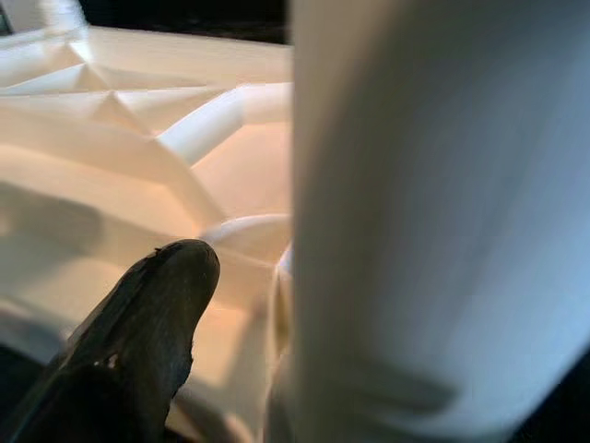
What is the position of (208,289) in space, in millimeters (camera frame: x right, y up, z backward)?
(-21, -17, -90)

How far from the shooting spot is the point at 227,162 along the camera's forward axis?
21.1cm

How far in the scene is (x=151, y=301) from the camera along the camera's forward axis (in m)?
0.067

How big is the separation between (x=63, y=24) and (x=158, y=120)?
0.262 meters

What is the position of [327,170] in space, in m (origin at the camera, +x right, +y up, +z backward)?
(0.006, 0.008, -0.065)

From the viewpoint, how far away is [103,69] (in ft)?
1.004

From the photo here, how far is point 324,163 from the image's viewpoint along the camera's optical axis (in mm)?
65

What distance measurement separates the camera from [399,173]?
55 mm

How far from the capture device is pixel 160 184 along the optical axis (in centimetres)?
17.6

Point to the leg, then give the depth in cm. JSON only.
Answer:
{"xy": [433, 211], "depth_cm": 5.8}

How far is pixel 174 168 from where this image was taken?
0.183m

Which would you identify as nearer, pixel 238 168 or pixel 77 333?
pixel 77 333

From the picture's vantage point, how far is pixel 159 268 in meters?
0.071

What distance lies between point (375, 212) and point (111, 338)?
47mm

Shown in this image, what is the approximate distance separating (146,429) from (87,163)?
6.46 inches

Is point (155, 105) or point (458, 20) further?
point (155, 105)
